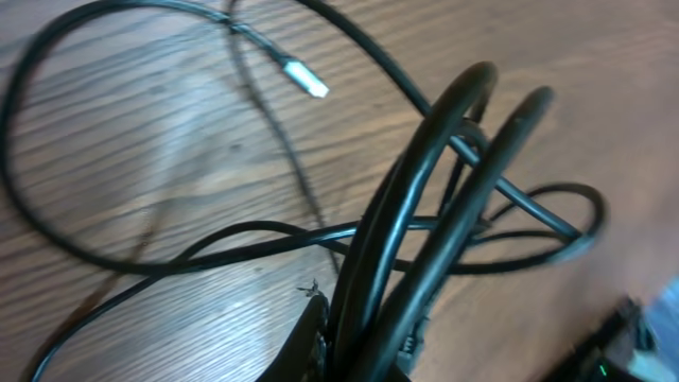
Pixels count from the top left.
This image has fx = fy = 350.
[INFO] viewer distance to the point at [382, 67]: 10 inches
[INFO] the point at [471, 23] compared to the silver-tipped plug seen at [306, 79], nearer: The silver-tipped plug seen at [306, 79]
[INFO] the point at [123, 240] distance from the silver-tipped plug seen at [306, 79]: 6 inches
